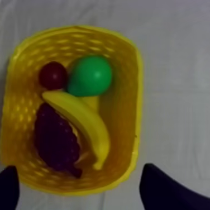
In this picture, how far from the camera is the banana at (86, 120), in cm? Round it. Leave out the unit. 33
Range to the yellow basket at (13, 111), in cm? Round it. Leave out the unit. 28
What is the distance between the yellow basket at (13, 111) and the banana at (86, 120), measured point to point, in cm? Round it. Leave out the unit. 11
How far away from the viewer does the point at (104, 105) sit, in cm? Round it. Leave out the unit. 38
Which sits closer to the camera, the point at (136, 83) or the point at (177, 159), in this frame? point at (136, 83)
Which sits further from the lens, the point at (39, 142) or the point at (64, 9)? point at (64, 9)
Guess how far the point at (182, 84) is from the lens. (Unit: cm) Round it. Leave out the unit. 38
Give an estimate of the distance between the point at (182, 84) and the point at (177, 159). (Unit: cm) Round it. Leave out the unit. 14
